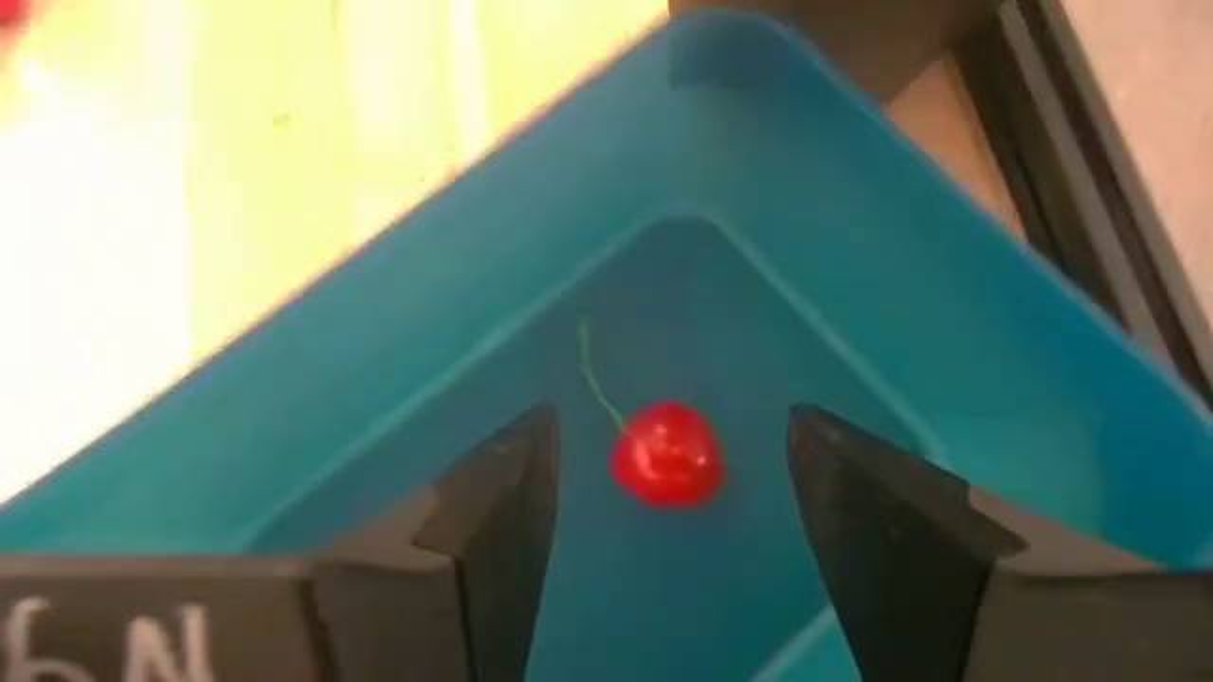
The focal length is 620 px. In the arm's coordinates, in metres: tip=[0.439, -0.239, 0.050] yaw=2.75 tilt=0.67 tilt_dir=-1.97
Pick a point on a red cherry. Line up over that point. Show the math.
Red cherry: at (662, 455)
Where the gripper would land: (644, 475)
Offset right in the picture ~ 0.004 m
Offset up in the picture ~ 0.005 m
Picture right, in the arm's axes = (cos(yaw), sin(yaw)) = (cos(2.75), sin(2.75)) = (-0.924, 0.382)
Picture up, in the arm's axes = (-sin(yaw), cos(yaw)) = (-0.382, -0.924)
Move = offset right * picture right + offset up * picture up = 0.004 * (-0.924, 0.382) + 0.005 * (-0.382, -0.924) = (-0.006, -0.003) m
New position = tip + move = (0.439, -0.239) + (-0.006, -0.003) = (0.433, -0.242) m
Distance to move = sqrt((-0.006)**2 + (-0.003)**2) = 0.007 m
Lined up to begin with (within 0.02 m)? 0.007 < 0.02, so yes
